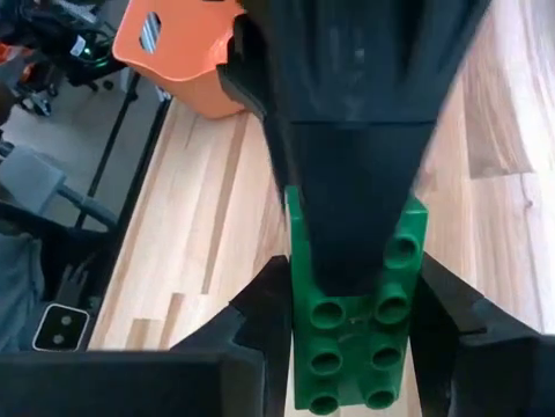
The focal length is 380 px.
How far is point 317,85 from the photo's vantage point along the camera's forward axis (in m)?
0.069

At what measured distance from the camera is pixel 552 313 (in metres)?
0.207

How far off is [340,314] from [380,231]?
2.3 centimetres

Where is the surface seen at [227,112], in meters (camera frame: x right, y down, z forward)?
(-0.057, -0.109, 0.432)

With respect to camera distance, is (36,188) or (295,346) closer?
(295,346)

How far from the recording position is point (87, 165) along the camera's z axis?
2085mm

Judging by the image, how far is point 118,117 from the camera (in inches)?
84.55

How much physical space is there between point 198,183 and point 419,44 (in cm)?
37.4

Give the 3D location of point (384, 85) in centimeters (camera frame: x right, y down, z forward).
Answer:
(2.0, -2.3, 6.7)

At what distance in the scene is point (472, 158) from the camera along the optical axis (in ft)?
0.898

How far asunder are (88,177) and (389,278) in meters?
2.190

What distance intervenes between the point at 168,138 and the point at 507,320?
1.582 feet

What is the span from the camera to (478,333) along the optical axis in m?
0.061

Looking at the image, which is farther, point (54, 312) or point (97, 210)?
point (97, 210)

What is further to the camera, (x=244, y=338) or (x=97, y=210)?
(x=97, y=210)

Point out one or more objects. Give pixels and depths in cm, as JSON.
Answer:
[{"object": "green brick", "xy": [357, 312], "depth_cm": 8.7}]

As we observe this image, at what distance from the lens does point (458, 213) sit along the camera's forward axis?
0.855ft

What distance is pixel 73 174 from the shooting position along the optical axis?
210.5 centimetres
